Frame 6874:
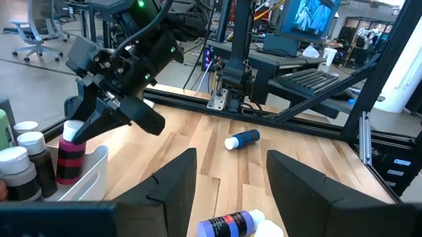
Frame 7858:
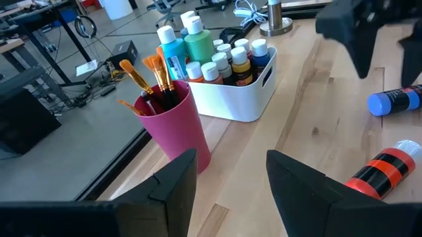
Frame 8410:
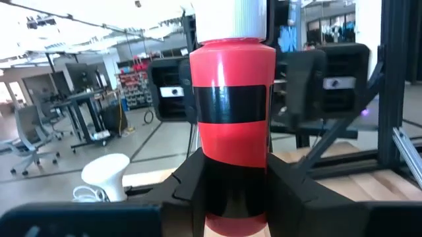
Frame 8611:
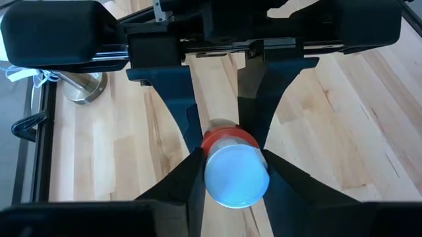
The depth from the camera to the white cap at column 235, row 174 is 8.6 cm.
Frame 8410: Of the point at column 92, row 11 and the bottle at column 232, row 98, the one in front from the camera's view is the bottle at column 232, row 98.
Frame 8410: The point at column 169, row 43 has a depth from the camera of 482.8 cm.
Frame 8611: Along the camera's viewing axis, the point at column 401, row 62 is 35.6 cm out.
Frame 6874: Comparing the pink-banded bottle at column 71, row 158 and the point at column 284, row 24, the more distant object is the point at column 284, row 24.
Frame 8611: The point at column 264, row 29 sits 11.3 cm from the camera.
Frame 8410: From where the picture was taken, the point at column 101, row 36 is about 447.7 cm away.
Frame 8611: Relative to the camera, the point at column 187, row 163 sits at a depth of 8.6 cm.
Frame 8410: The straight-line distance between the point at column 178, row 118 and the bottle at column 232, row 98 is 13.9 cm.
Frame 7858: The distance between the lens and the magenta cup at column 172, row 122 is 25.0 cm.
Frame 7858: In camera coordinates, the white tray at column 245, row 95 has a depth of 30.6 cm.
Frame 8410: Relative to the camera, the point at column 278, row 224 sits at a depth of 7.7 cm.
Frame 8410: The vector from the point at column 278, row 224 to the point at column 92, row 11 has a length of 510.7 cm.
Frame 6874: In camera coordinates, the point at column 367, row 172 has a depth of 52.0 cm.
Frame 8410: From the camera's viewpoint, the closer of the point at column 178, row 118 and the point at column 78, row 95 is the point at column 178, row 118.
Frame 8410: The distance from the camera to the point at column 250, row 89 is 7.6 cm.
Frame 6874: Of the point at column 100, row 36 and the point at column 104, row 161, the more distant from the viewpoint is the point at column 100, row 36.
